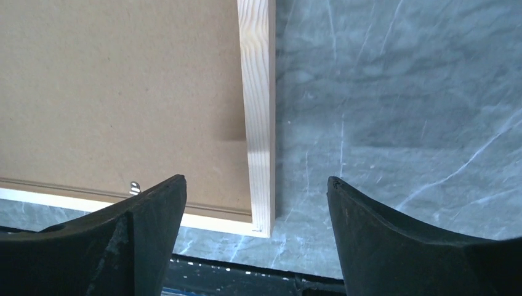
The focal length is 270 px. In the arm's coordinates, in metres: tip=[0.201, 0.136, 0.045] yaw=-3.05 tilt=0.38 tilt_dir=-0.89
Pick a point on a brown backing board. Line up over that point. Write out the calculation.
Brown backing board: pixel (122, 111)
Spot straight below the gripper: (263, 160)
Offset right in the image ≈ -0.099 m
Offset up in the image ≈ 0.020 m
Image right, in the arm's axes = (cos(yaw), sin(yaw)) = (cos(-3.05), sin(-3.05)) = (-0.996, -0.091)
Image up, in the arm's axes = (-sin(yaw), cos(yaw)) = (0.091, -0.996)
Move = offset right × image right + offset up × image up = -0.099 × (-0.996, -0.091) + 0.020 × (0.091, -0.996) = (0.100, -0.011) m
Goal = tip + move = (0.201, 0.136) + (0.100, -0.011) = (0.301, 0.125) m
Distance to move = √(0.100² + (-0.011)²) = 0.101 m
Lined up before moving (within 0.02 m)? 0.101 ≥ 0.02, so no
